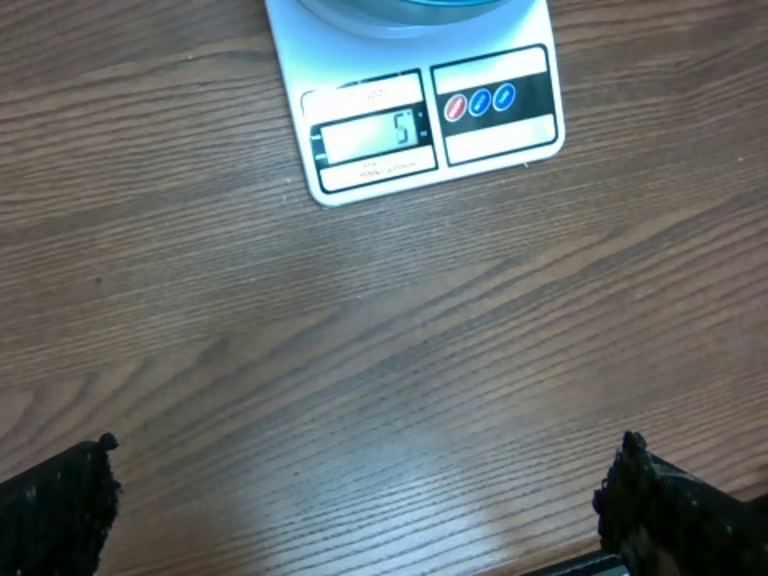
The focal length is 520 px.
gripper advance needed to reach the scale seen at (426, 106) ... 235 millimetres
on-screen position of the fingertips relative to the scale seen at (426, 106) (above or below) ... below
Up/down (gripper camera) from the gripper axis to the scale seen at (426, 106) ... up
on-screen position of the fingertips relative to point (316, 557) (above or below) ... above
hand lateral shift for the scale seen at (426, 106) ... 32 millimetres right
